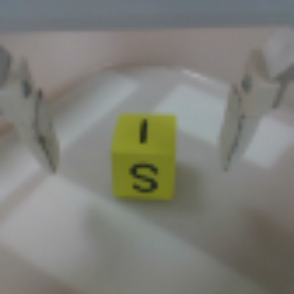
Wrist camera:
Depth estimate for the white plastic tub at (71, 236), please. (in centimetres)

About 18.4 centimetres from the camera.

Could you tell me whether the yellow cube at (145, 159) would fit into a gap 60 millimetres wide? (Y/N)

Y

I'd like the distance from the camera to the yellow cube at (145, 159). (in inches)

Depth: 6.9 inches.

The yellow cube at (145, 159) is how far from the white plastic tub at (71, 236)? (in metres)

Somewhere around 0.054 metres.

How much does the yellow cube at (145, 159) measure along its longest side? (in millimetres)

44 millimetres end to end.

